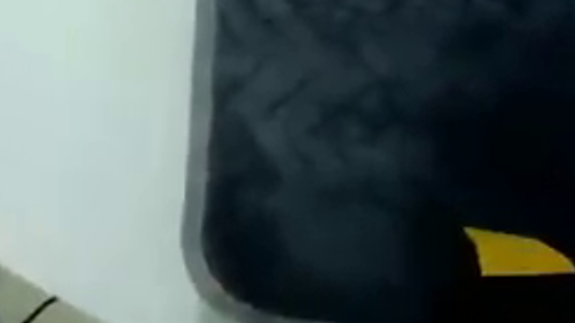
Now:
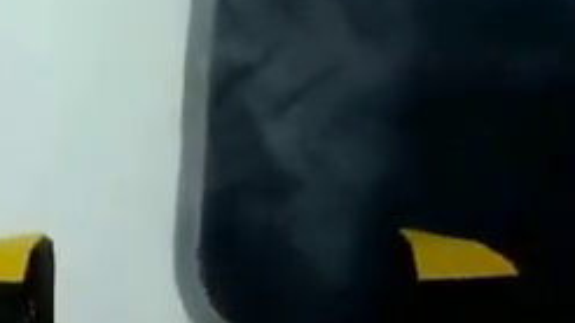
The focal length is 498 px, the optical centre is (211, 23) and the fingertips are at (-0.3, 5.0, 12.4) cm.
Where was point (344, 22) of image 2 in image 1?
[318, 41]
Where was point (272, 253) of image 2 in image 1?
[265, 236]
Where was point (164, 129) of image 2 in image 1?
[171, 128]
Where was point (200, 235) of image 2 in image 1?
[204, 220]
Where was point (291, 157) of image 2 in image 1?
[278, 155]
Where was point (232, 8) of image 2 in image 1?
[230, 28]
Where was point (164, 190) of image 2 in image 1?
[172, 181]
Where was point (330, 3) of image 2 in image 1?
[306, 28]
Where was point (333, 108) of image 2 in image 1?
[313, 113]
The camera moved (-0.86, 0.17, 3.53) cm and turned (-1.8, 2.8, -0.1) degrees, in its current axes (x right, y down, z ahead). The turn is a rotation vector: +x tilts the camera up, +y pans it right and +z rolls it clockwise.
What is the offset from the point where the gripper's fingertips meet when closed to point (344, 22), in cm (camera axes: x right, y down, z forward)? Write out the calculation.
Match in image 1: (318, 41)
Lens distortion: small
With the camera's turn undone = (318, 41) rotated by (1.8, -2.8, 0.1) degrees = (293, 25)
Parallax in x = 293 − 344 = -51 px
Pixels from centre = 293 − 211 = 82 px
Depth = (focal length × move right − pixels from centre × move ahead) ÷ parallax = (498 × (-0.86) − 82 × 3.53) ÷ (-51) = (-428.28 − 289.46) ÷ (-51) = -717.74 ÷ (-51) = 14.1 cm
Right of the camera = (x − centre x) × depth ÷ focal length = (344 − 211) × 14.1 ÷ 498 = 3.8 cm
Down from the camera = (y − centre y) × depth ÷ focal length = (22 − 23) × 14.1 ÷ 498 = 0.0 cm
From the fingertips = (right, down, depth) − fingertips = (3.8, 0.0, 14.1) − (-0.3, 5.0, 12.4) = (4.1, -5.0, 1.7) cm
Is that point where the fingertips would close? no
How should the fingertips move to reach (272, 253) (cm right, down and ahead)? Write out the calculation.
Match in image 1: (265, 236)
Lens distortion: large, but it has little effect on this depth
With the camera's turn undone = (265, 236) rotated by (1.8, -2.8, 0.1) degrees = (240, 217)
Parallax in y = 217 − 253 = -36 px
Pixels from centre = 217 − 23 = 194 px
Depth = (focal length × move down − pixels from centre × move ahead) ÷ parallax = (498 × 0.17 − 194 × 3.53) ÷ (-36) = (84.66 − 684.82) ÷ (-36) = -600.16 ÷ (-36) = 16.7 cm
Right of the camera ≈ 2.2 cm
Down from the camera ≈ 8.4 cm
From the fingertips = (right, down, depth) − fingertips = (2.2, 8.4, 16.7) − (-0.3, 5.0, 12.4) = (2.5, 3.4, 4.3) cm
Is that point where the fingertips would close? no
